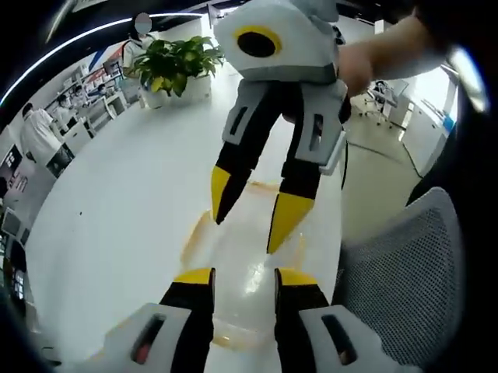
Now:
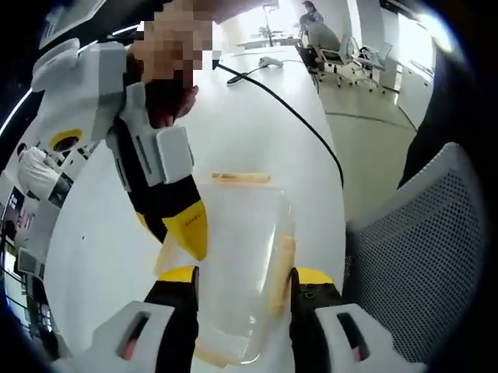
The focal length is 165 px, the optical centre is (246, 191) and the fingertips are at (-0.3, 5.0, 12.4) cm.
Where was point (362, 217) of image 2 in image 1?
[355, 238]
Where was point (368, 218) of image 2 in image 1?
[360, 238]
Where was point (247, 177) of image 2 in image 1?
[272, 186]
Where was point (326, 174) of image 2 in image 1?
[332, 196]
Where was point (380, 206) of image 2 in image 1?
[371, 229]
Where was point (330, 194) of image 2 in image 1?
[331, 214]
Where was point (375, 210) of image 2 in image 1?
[367, 232]
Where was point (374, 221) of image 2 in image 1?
[366, 240]
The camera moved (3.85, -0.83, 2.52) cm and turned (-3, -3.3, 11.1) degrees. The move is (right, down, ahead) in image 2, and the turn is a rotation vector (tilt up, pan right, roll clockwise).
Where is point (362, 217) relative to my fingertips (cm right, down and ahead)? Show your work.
Match in image 1: (355, 238)
Lens distortion: too large to triangulate
Estimated depth ~ 16.4 cm
Right of the camera ~ 14.1 cm
Down from the camera ~ 3.2 cm
Offset = (right, down, depth) - fingertips = (14.1, 3.2, 16.4) - (-0.3, 5.0, 12.4) = (14.4, -1.8, 4.0) cm
Is that point where the fingertips would close? no
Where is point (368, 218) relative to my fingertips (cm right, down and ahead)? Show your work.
Match in image 1: (360, 238)
Lens distortion: too large to triangulate
Estimated depth ~ 15.3 cm
Right of the camera ~ 14.2 cm
Down from the camera ~ 3.1 cm
Offset = (right, down, depth) - fingertips = (14.2, 3.1, 15.3) - (-0.3, 5.0, 12.4) = (14.5, -1.9, 2.9) cm
Is that point where the fingertips would close? no
